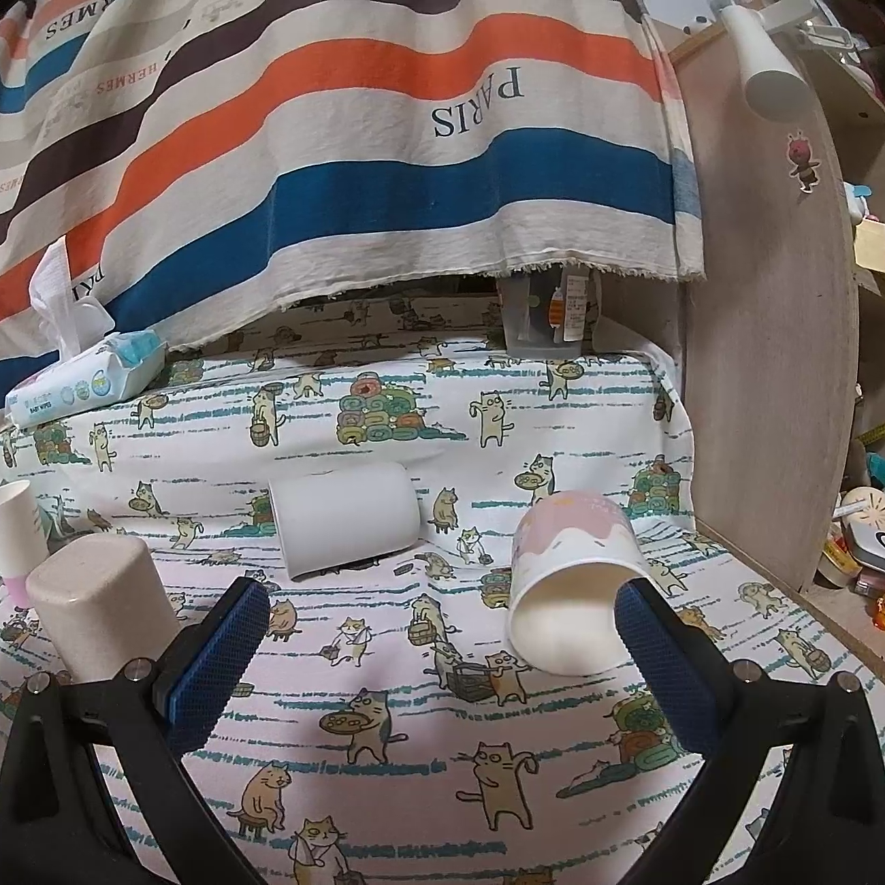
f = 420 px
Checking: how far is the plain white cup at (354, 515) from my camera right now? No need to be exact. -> Approximately 304 mm.
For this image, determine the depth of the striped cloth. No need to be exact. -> 285 mm, roughly.
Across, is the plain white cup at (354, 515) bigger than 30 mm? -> yep
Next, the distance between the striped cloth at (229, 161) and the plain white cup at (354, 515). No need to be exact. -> I'd say 356 mm.
